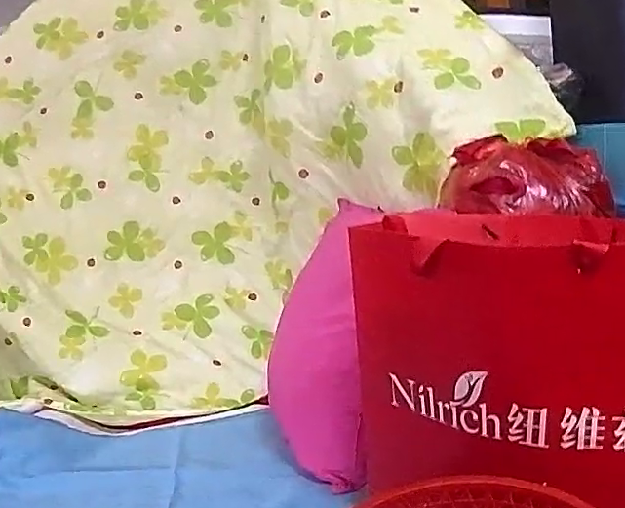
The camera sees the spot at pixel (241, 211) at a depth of 131.7 centimeters.
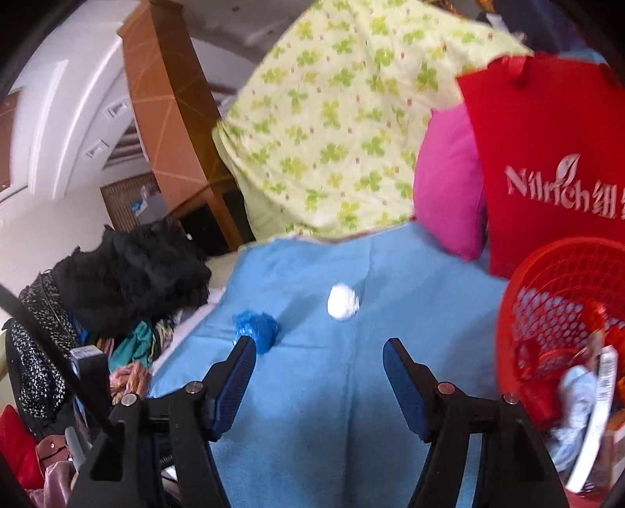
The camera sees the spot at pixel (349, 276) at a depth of 56.0 centimeters.
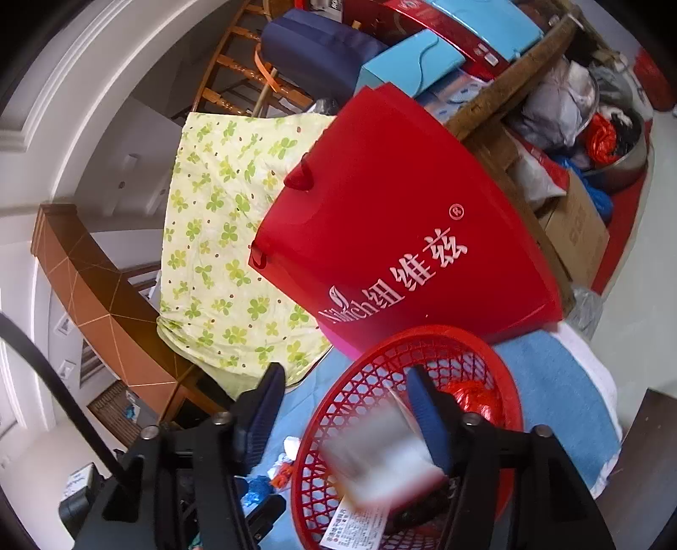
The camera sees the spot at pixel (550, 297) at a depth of 22.4 centimeters.
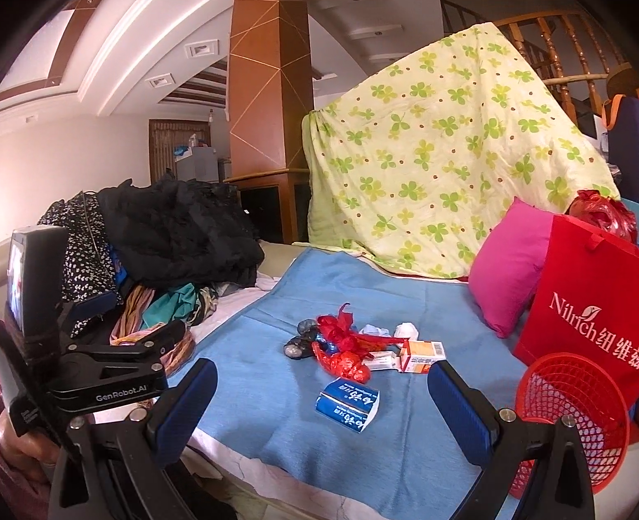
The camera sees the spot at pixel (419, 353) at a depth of 42.0 centimeters.
